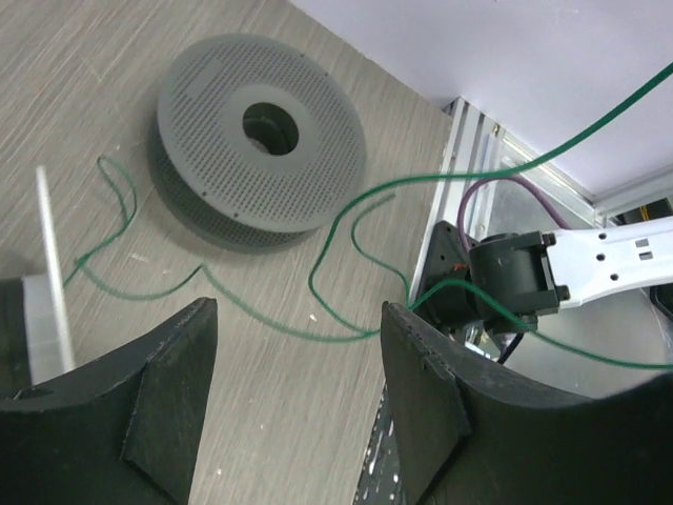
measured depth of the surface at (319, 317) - 450 millimetres
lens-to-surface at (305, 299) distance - 449 millimetres
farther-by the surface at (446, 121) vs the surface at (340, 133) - 192 millimetres
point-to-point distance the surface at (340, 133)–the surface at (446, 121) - 250 millimetres
